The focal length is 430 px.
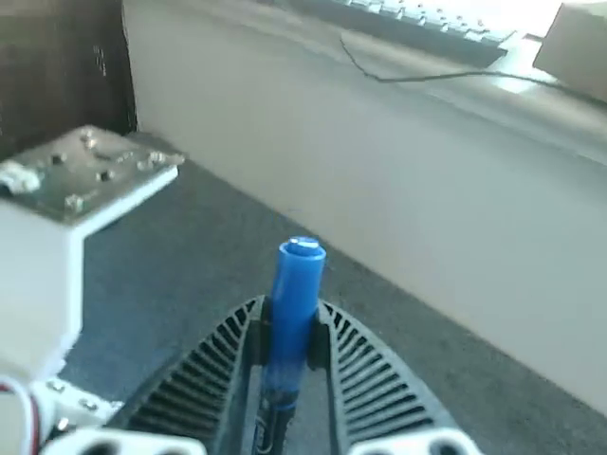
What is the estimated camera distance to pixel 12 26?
531mm

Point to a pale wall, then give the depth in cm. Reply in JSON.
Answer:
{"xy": [379, 161], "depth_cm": 45.1}

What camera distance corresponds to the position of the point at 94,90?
2.163 feet

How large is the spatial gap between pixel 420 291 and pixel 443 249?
0.229 feet

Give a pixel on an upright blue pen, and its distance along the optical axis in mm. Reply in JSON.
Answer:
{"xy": [294, 284], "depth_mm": 116}

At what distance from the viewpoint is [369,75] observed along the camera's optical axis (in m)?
0.38

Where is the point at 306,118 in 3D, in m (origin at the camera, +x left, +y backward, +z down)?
(0.011, -0.483, -0.123)

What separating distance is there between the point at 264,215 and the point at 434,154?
26.1 centimetres

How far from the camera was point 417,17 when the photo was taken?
0.34 meters

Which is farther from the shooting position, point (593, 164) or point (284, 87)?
point (284, 87)

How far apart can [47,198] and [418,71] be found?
0.989 feet

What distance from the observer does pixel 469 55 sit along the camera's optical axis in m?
0.32

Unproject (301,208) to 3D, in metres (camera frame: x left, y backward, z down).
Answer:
(0.020, -0.563, -0.026)

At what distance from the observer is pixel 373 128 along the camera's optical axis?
43.4cm

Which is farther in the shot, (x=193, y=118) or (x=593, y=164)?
(x=193, y=118)

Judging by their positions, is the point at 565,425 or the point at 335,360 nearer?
the point at 335,360

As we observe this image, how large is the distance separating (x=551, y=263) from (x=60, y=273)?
39.8 cm

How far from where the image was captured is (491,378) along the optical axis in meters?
0.45

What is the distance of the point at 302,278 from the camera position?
0.12 metres
